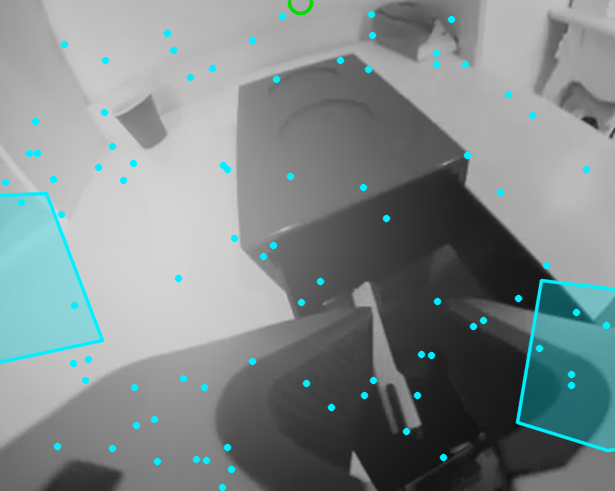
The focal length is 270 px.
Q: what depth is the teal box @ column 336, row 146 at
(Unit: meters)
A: 0.183 meters
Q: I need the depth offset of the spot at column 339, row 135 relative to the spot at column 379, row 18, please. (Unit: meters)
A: -0.155 meters
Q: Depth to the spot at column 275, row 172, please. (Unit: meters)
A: 0.186 meters
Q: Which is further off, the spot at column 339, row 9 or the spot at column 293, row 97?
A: the spot at column 339, row 9
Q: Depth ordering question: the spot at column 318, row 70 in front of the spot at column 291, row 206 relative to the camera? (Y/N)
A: N
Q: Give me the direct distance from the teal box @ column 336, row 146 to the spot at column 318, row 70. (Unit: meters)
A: 0.136 meters
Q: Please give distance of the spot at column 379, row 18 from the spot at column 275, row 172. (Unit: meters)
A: 0.388 meters
